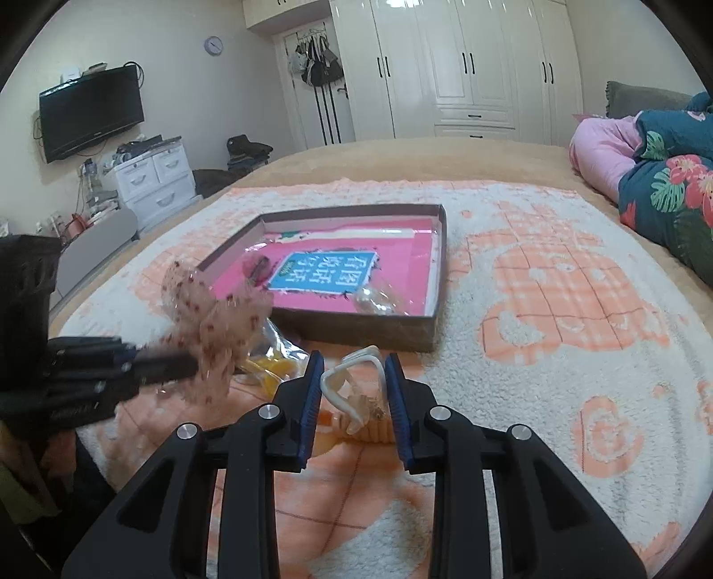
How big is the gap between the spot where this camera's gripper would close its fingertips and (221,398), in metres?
0.100

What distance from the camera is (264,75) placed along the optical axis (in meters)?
2.306

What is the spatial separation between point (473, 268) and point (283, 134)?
338.3cm

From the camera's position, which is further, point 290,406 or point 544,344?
point 544,344

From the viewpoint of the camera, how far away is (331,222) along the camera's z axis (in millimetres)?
415

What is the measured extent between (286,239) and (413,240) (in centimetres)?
19.9

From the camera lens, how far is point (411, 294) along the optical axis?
0.268 meters

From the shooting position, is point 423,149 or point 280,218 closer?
point 280,218

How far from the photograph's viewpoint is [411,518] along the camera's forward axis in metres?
0.107

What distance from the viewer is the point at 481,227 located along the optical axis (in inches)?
13.92

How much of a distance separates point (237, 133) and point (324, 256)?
262.9 centimetres

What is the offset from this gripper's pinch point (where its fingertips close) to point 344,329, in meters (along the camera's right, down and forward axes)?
(-0.009, -0.007, 0.089)

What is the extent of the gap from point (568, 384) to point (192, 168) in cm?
247.7

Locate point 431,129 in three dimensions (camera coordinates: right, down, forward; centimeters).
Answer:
(73.4, -154.5, 219.2)

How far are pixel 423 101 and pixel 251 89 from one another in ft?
5.933

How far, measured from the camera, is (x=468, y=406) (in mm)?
158

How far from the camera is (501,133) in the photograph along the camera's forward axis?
1975 mm

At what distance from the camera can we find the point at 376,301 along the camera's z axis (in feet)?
0.721

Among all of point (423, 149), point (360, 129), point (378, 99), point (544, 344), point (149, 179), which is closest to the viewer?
point (544, 344)

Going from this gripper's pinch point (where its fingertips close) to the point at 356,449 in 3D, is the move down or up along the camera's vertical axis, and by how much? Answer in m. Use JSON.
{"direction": "down", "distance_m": 0.060}

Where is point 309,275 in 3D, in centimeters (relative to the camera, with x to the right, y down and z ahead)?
(-5.3, -2.0, 32.0)

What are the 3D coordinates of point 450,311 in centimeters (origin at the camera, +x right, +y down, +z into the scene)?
(8.7, 1.8, 23.7)

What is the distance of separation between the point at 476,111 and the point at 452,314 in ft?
8.574

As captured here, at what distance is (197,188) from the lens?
5.015ft

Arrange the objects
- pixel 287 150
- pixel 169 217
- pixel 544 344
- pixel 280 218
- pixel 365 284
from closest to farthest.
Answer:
pixel 544 344 → pixel 365 284 → pixel 280 218 → pixel 169 217 → pixel 287 150

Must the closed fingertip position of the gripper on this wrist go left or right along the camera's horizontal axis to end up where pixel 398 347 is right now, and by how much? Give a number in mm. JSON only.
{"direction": "right", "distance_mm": 34}

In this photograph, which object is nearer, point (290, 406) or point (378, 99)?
point (290, 406)
